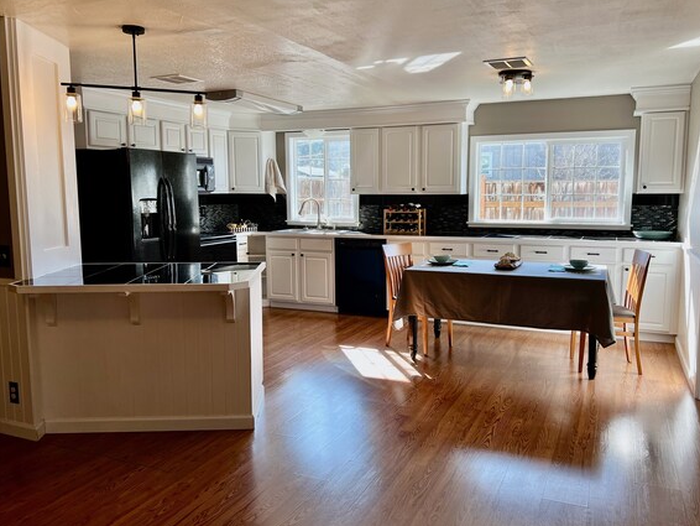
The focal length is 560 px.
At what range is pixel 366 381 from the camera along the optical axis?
13.4 ft

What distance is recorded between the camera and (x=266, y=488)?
264 cm

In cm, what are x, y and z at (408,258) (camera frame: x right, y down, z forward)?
(54, -5, 517)

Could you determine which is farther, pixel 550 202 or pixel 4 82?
pixel 550 202

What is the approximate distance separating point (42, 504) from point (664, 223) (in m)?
5.40

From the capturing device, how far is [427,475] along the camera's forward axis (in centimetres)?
275

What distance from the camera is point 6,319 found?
10.4 ft

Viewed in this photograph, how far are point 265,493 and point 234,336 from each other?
3.10 ft

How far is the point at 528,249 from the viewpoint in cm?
542

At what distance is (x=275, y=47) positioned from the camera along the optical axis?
3.57 metres

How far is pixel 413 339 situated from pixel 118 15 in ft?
10.00

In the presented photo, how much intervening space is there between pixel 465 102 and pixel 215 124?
9.26 ft

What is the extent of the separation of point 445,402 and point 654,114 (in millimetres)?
3376

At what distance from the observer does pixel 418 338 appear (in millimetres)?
5303

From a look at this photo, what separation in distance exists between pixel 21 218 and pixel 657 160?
502cm

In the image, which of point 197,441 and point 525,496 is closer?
point 525,496

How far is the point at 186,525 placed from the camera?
2373mm

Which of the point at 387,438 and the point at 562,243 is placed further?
the point at 562,243

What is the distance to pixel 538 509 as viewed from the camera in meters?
2.45

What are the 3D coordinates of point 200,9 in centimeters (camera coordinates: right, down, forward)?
(-75, -127, 280)

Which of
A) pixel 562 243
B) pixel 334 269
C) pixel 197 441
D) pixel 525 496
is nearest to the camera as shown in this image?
pixel 525 496

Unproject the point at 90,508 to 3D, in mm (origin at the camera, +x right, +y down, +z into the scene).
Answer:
(-1146, 1083, 2506)

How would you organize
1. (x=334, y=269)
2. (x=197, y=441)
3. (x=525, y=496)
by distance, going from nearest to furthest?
(x=525, y=496), (x=197, y=441), (x=334, y=269)
